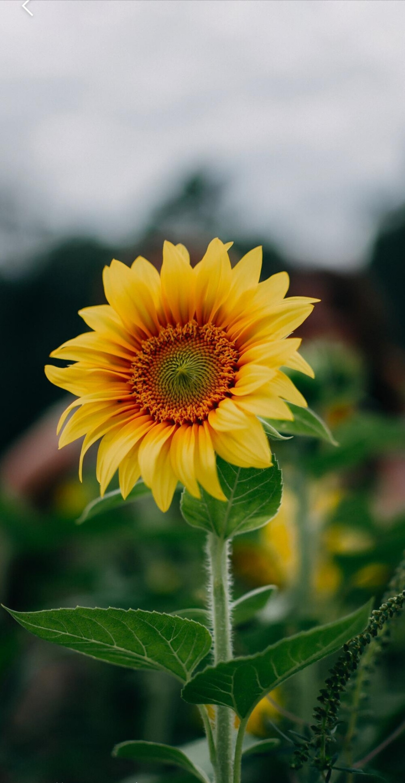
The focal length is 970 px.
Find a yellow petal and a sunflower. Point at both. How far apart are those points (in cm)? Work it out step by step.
Yellow petal: at (212, 280), depth ≈ 48.7 cm
Sunflower: at (182, 370), depth ≈ 51.9 cm
Gap in the image plane ≈ 4.7 cm
Depth gap = 51.9 - 48.7 = 3.2 cm
Distance = sqrt(gap in the image plane^2 + depth gap^2) = sqrt(4.7^2 + 3.2^2) = 5.7 cm
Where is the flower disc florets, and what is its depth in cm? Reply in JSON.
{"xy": [184, 372], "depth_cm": 51.7}
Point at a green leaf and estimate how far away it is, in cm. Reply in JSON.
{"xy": [123, 636], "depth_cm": 44.6}
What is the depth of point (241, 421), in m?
0.439
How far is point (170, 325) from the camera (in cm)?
51.8
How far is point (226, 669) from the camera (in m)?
0.423
